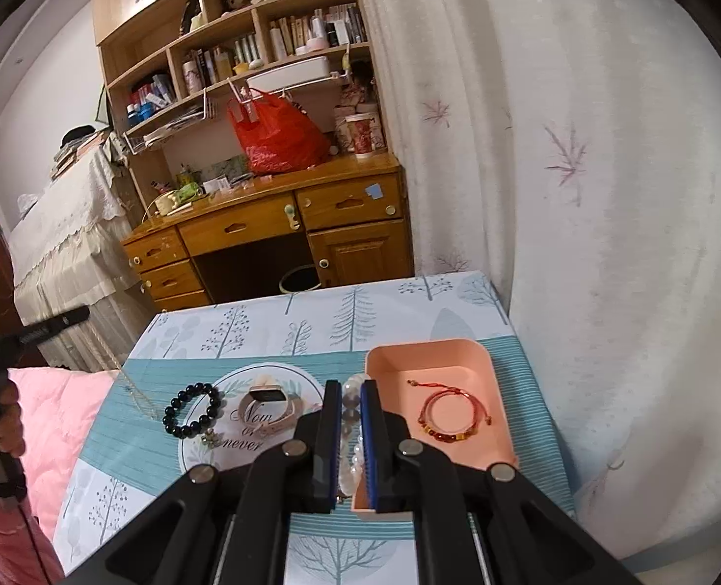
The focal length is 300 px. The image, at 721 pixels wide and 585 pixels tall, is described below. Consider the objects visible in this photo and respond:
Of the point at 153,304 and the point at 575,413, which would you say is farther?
the point at 153,304

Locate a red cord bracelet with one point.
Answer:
(452, 414)

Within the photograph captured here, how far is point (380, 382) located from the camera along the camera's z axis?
1.063 feet

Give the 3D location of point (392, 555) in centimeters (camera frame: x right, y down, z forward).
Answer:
(3.0, 21.8, 17.7)

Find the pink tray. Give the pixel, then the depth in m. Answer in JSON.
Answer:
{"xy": [447, 355], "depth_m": 0.321}

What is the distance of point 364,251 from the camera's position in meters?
1.053

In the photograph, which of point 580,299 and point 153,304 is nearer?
point 580,299

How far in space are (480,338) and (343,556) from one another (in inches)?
11.68

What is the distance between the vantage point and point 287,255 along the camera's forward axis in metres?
1.506

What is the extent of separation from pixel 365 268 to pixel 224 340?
0.705m

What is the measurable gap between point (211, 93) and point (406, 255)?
103.2 cm

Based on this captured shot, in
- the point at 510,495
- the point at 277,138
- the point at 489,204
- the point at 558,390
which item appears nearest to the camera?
the point at 510,495

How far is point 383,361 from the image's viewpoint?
32.7cm

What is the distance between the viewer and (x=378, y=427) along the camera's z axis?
0.288 feet

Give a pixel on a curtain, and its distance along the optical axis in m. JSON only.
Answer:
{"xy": [570, 193], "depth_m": 0.174}

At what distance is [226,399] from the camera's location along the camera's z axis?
0.346 m

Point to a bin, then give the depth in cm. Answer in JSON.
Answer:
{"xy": [300, 279], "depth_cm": 142.2}

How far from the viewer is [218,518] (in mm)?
53

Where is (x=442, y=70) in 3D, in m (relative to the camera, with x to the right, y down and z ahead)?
(0.156, -0.419, 0.435)

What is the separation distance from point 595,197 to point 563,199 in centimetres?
3.7

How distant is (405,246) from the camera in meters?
1.039

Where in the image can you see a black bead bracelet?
[192,412]

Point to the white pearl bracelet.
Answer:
[354,444]
